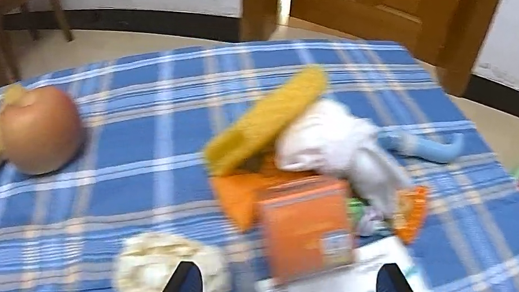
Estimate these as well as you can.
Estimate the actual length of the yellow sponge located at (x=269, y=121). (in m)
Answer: approx. 0.100 m
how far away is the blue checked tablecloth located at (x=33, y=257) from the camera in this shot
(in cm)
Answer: approx. 18.6 cm
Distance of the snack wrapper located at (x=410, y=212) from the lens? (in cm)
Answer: approx. 23.0 cm
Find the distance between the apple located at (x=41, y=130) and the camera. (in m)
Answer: approx. 0.200 m
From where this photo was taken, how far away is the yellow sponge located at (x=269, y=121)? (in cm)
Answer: approx. 18.9 cm
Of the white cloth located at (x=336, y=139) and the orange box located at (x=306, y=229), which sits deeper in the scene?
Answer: the white cloth
